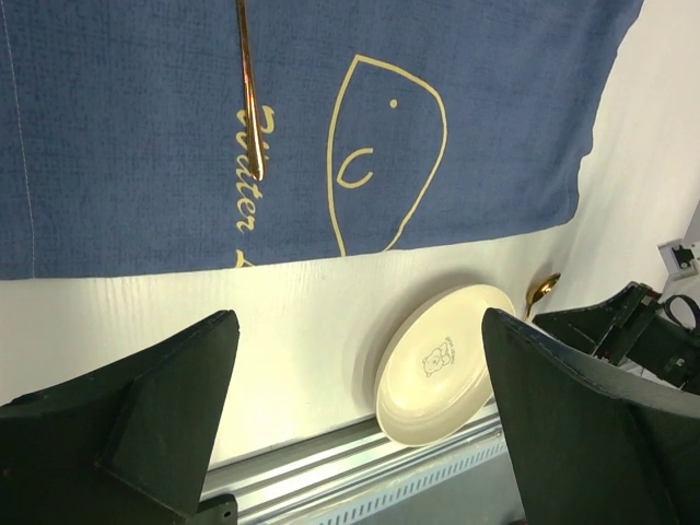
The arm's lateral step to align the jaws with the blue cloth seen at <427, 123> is 5.6 centimetres to the right.
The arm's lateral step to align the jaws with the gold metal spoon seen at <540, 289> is 22.7 centimetres to the right.
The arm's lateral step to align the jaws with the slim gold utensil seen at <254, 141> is 7.1 centimetres to the left.
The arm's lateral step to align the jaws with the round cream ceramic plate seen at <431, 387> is 8.5 centimetres to the right.
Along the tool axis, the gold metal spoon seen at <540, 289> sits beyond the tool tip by 23.7 centimetres.
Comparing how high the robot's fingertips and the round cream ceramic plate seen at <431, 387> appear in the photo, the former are higher.
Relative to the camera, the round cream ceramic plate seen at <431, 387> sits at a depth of 48.9 centimetres.
